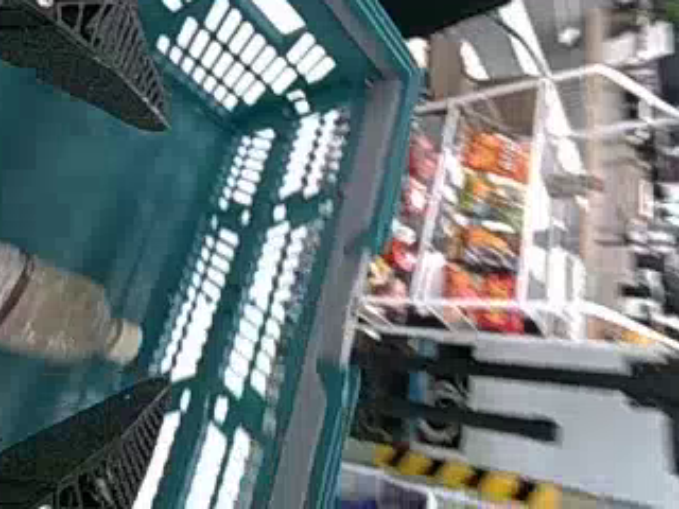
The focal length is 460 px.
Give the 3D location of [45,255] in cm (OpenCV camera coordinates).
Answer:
(-23.9, 0.1, 38.2)

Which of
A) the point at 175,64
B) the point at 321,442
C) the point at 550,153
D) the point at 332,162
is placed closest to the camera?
the point at 321,442

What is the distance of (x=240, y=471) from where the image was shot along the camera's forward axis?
1.057 feet

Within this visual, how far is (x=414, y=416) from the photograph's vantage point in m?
1.60

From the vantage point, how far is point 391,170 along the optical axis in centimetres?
35.4

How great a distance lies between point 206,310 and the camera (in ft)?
1.36

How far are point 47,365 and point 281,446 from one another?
0.21 m

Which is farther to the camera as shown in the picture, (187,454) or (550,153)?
(550,153)

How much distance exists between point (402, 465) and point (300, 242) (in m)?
1.93

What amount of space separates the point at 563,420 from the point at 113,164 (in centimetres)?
185.7

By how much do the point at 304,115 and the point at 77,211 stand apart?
0.22 m

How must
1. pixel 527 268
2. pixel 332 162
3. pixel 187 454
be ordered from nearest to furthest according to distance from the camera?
pixel 187 454 → pixel 332 162 → pixel 527 268

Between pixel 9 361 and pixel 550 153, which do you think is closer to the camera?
pixel 9 361

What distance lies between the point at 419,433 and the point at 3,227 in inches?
80.46

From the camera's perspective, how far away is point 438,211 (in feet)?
4.38

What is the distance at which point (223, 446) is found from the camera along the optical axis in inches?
13.35

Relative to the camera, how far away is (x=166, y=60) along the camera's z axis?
1.449 ft

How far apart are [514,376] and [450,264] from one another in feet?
1.19

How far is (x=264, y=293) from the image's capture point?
0.38m

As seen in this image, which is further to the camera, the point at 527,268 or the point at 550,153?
the point at 550,153

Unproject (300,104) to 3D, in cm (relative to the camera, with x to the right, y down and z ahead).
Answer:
(-3.9, -15.0, 46.3)

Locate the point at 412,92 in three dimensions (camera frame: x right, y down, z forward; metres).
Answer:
(0.061, -0.135, 0.380)

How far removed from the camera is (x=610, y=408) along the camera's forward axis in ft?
5.49
